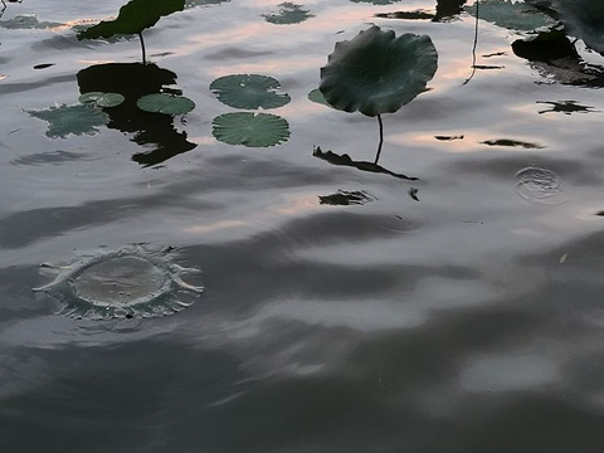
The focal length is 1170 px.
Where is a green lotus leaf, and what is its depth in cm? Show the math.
Position in the image: (378, 72)
Edges: (320, 88), (437, 54)
Apparent span = √((437 - 320)² + (88 - 54)²) = 122 px
Physical span ≈ 38.0 cm
Distance = focal length · physical span / apparent span = 1170 · 38.0 / 122 = 364.4 cm
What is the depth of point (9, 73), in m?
4.243
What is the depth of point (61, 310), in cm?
291.3
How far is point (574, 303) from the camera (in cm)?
292.8
